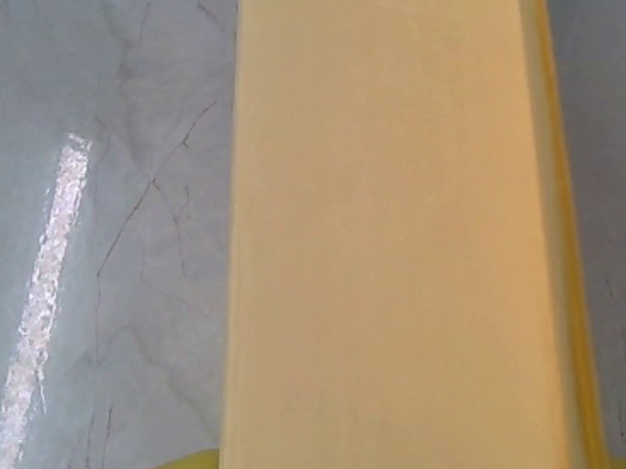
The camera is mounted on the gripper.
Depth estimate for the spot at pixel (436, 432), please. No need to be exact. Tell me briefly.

Roughly 71mm.

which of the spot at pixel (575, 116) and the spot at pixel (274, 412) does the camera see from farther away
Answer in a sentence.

The spot at pixel (575, 116) is farther.

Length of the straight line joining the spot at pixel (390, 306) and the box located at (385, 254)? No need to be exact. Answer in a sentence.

That's roughly 6mm.

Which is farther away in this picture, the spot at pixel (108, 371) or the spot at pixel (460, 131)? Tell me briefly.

The spot at pixel (108, 371), I'd say.

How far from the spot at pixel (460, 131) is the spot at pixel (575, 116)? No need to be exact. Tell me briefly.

Roughly 130mm in a straight line.

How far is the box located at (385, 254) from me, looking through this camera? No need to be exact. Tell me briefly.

Roughly 79mm from the viewpoint.

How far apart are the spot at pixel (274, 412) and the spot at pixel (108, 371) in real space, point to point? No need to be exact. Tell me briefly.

Just about 119mm.

